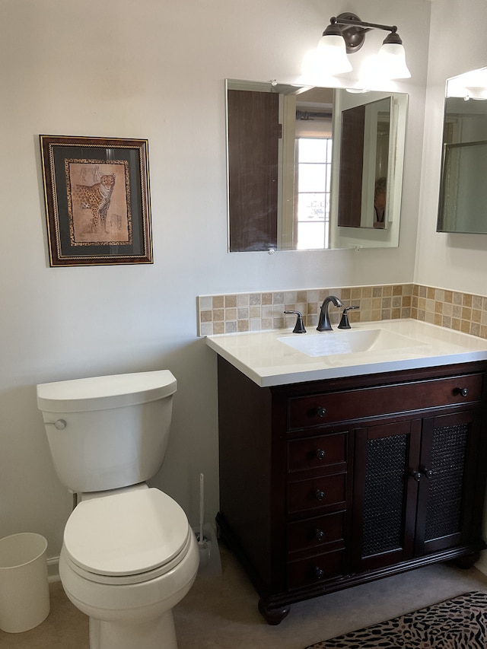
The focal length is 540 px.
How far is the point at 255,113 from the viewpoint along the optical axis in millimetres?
2074

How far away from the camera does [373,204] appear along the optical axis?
2.32 metres

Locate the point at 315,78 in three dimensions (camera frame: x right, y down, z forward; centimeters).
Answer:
(29, -98, 214)

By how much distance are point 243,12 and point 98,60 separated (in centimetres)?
58

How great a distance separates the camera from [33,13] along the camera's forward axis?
1.76 metres

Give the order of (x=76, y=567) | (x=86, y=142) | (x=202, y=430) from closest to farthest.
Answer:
(x=76, y=567)
(x=86, y=142)
(x=202, y=430)

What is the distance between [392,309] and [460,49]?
109cm

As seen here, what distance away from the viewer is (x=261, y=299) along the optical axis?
2223mm

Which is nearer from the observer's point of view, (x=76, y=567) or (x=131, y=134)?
(x=76, y=567)

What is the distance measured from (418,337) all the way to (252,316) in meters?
0.68

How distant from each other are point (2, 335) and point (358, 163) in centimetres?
156

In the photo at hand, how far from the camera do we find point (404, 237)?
7.98 ft

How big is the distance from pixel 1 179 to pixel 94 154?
32 cm

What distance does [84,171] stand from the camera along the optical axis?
6.25 feet

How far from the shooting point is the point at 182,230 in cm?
207

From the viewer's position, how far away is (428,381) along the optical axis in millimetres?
1896

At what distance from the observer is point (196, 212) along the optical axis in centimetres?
207

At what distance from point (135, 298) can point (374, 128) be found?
1.23 m

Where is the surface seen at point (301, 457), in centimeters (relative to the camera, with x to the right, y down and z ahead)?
(19, 44, 176)

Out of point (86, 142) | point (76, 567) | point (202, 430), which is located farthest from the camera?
point (202, 430)

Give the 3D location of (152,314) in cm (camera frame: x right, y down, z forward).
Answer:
(-35, -4, 209)

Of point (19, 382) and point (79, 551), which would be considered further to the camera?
point (19, 382)
